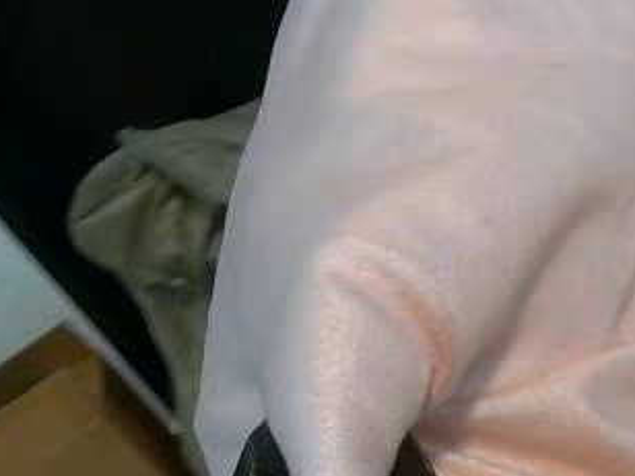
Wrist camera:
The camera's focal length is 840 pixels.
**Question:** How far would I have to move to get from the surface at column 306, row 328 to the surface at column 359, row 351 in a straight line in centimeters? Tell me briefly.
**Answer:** Approximately 0.7 cm.

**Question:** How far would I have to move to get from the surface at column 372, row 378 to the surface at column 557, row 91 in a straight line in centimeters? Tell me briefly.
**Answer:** Approximately 7.7 cm.

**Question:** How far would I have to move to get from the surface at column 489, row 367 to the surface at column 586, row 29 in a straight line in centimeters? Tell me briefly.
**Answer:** Approximately 8.0 cm.

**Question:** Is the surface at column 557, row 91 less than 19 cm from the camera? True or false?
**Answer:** True.

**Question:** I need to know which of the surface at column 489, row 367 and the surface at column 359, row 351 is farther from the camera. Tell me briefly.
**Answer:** I think the surface at column 489, row 367.

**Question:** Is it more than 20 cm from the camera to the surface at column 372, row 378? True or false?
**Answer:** False.

